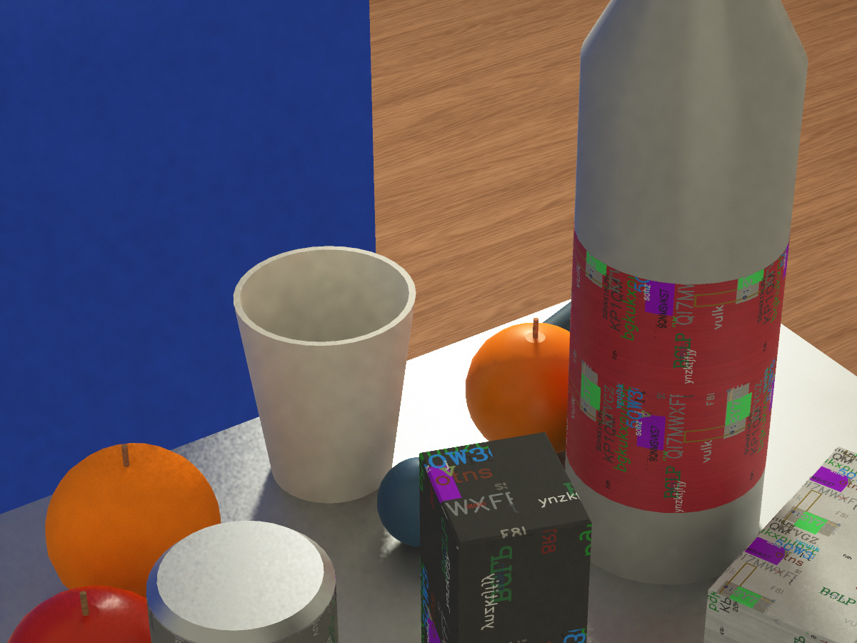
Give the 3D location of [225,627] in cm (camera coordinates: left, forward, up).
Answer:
(6.8, 68.9, -10.3)

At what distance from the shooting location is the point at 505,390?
93.1 cm

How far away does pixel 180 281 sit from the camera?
4.506 ft

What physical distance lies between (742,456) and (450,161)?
217.0cm

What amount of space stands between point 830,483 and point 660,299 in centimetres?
13.5

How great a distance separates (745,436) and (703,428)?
0.024 m

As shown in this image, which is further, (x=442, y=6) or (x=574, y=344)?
(x=442, y=6)

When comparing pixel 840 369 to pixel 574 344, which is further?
pixel 840 369

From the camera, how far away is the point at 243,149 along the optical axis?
1.351 m

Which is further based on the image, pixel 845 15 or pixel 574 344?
pixel 845 15

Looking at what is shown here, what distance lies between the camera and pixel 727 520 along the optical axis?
34.57 inches

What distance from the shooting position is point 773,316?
83.5 centimetres

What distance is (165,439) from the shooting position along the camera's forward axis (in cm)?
143.2

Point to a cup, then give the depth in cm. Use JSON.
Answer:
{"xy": [327, 384], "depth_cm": 88.9}

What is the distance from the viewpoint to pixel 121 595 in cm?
79.2

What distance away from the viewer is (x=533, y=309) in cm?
268.0

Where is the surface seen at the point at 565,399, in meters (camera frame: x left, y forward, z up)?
(-0.062, 0.930, -0.035)

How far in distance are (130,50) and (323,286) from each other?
378 millimetres
